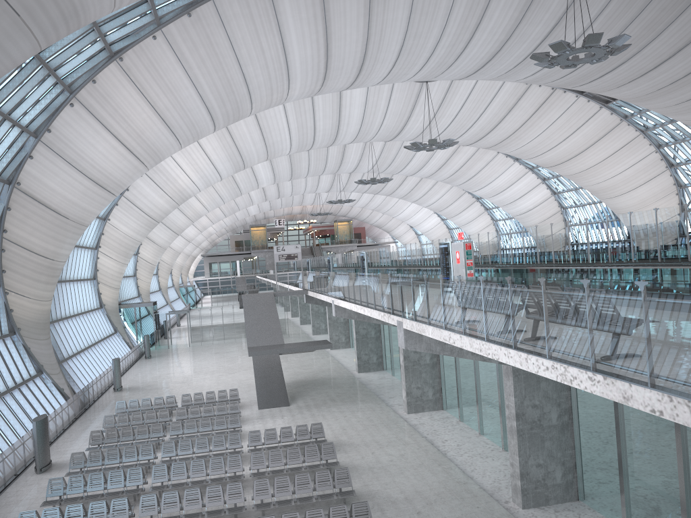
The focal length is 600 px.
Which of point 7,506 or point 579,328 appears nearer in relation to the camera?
point 579,328

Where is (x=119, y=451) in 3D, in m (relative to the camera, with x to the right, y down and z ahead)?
(-7.45, 6.36, 19.75)

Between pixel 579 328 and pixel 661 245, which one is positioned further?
pixel 661 245

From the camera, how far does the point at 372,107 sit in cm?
4609

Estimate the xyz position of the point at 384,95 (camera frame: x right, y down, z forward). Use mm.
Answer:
(2971, -12314, 45033)

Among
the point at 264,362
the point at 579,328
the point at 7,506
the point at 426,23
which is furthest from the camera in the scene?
the point at 264,362

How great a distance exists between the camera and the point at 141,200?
145 ft

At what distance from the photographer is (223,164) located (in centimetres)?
4650

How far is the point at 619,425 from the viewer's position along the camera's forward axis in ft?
43.9

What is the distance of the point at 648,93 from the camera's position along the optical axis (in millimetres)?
37008

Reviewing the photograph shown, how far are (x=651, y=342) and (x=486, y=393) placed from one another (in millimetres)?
15437

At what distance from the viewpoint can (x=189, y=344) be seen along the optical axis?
2039 inches

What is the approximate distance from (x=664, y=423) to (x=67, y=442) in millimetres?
21624

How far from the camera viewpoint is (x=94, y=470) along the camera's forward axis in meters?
18.9

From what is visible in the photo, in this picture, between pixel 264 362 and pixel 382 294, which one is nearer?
pixel 382 294

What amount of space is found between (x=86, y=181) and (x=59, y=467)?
42.1 feet

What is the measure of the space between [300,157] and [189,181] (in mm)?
19670

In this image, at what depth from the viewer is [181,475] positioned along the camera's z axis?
708 inches

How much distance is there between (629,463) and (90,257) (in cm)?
3915

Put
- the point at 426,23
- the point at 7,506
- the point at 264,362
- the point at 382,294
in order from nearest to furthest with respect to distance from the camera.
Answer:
1. the point at 382,294
2. the point at 7,506
3. the point at 426,23
4. the point at 264,362

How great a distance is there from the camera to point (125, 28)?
22485 mm

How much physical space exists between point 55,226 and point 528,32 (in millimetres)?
25098

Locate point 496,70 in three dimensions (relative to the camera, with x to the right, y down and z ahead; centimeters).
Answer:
(882, -1102, 3498)
